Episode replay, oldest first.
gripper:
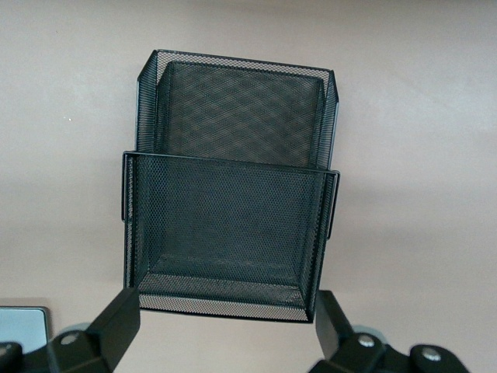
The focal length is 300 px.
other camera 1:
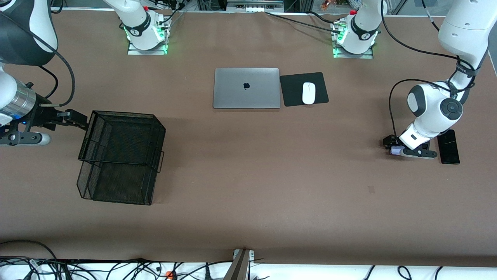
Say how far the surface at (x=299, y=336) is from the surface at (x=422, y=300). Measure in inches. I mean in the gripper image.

Roughly 9.3 inches in a straight line.

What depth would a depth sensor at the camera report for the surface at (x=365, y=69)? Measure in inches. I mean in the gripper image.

Approximately 18.8 inches.

